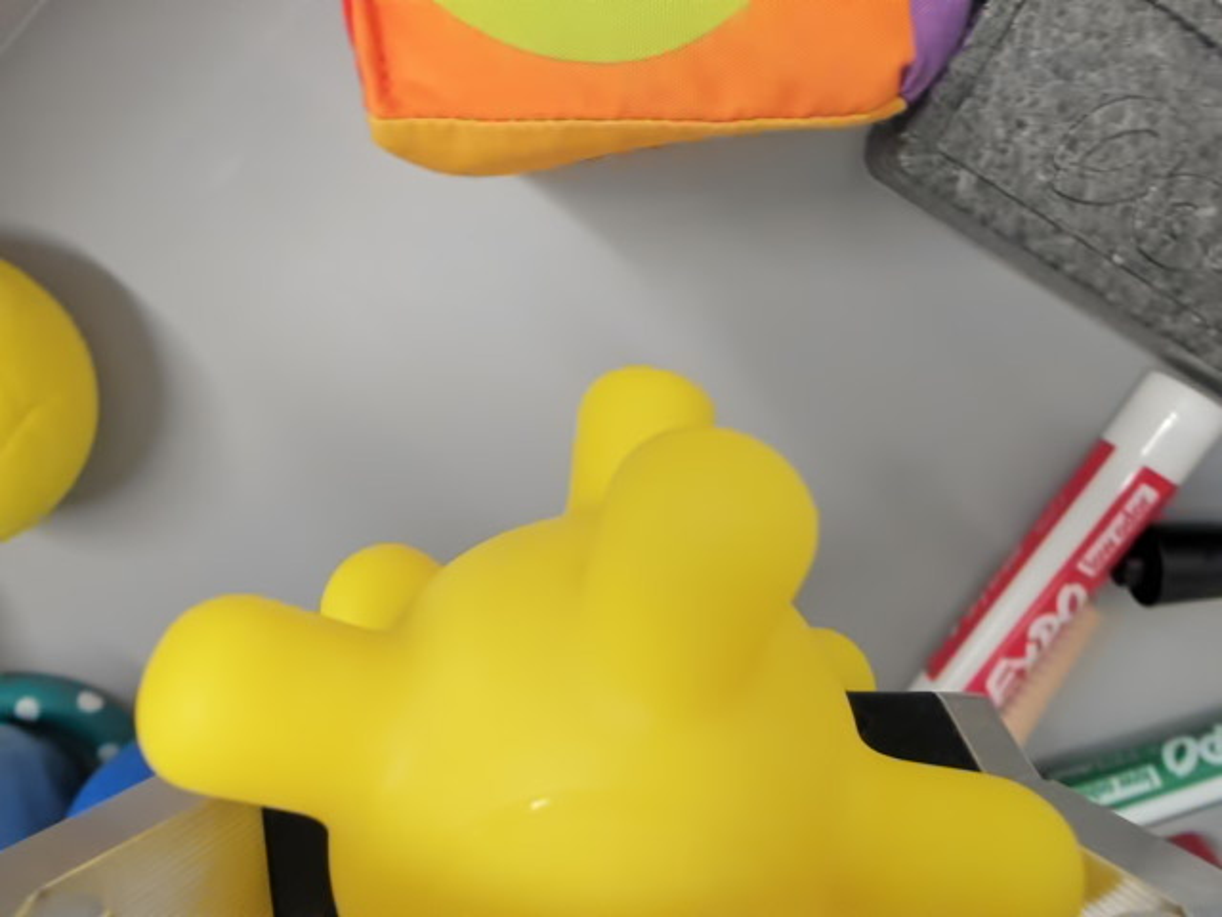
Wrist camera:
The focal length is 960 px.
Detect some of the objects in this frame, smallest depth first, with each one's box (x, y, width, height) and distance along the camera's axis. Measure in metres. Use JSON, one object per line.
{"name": "orange fabric cube", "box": [346, 0, 584, 174], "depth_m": 0.126}
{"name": "gray felt eraser", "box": [869, 0, 353, 392], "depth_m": 0.173}
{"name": "blue plastic object", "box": [69, 743, 84, 75], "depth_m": 0.195}
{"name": "black marker", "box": [1113, 523, 109, 85], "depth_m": 0.206}
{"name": "green expo marker", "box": [1044, 713, 178, 112], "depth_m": 0.223}
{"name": "teal polka dot ring", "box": [0, 672, 134, 100], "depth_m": 0.225}

